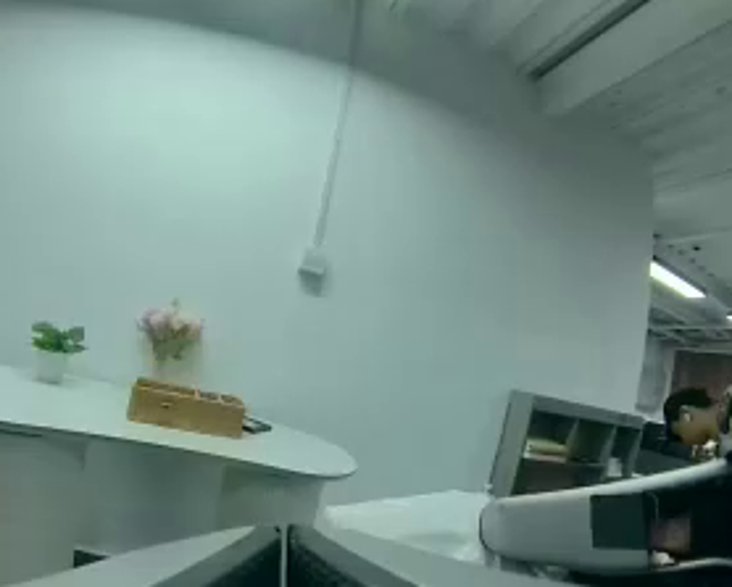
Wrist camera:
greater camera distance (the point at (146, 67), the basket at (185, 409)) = the point at (146, 67)
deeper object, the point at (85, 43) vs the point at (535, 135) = the point at (535, 135)
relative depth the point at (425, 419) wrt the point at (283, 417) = 24 cm
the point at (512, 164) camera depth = 204 cm
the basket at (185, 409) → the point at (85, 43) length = 158 cm
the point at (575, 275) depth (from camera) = 215 cm
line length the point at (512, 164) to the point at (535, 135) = 29 cm
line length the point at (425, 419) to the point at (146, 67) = 191 cm
